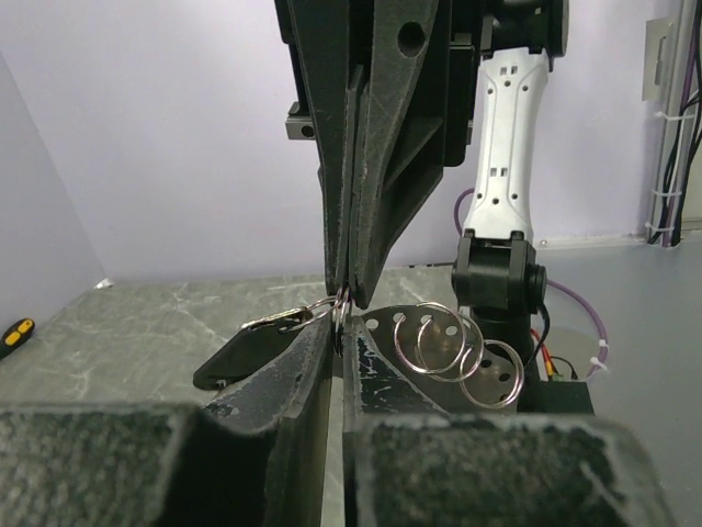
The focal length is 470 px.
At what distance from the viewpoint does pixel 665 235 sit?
0.686 meters

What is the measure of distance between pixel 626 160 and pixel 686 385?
0.368 meters

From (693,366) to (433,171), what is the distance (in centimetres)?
44.6

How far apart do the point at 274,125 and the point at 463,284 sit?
44.5 cm

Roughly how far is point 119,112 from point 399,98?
31.34 inches

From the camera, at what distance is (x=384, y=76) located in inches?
5.55

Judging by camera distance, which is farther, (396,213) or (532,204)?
(532,204)

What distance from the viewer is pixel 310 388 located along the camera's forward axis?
9.0 cm

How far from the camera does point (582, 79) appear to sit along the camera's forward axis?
64.8cm

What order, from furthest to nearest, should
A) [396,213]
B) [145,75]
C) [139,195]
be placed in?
[139,195], [145,75], [396,213]

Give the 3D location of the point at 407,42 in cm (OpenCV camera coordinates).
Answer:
(1.7, -6.6, 14.2)

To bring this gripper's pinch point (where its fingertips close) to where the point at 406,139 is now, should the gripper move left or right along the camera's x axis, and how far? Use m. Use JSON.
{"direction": "right", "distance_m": 0.023}

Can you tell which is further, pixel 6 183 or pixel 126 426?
pixel 6 183

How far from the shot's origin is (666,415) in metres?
0.424

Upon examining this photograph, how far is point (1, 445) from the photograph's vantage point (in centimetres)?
3.3

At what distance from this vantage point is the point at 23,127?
0.809 metres

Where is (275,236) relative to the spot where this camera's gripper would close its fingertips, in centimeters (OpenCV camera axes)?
(-13.1, -6.7, 70.6)

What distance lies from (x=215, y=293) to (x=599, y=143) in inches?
25.42

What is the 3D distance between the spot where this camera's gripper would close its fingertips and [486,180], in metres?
0.361

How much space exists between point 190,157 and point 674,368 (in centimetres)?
75.1

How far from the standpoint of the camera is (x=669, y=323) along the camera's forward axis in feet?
1.757

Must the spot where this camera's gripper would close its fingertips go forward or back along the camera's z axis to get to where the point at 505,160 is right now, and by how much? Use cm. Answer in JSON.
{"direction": "forward", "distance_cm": 31.1}

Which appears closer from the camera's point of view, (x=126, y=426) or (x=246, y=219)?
(x=126, y=426)

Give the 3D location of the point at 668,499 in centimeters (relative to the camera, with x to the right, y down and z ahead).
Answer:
(24.4, 18.1, 35.5)

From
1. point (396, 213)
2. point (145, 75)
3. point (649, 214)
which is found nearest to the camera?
point (396, 213)

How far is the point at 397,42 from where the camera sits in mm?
140

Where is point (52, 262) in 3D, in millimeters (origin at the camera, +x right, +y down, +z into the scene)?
(-536, -1, 852)
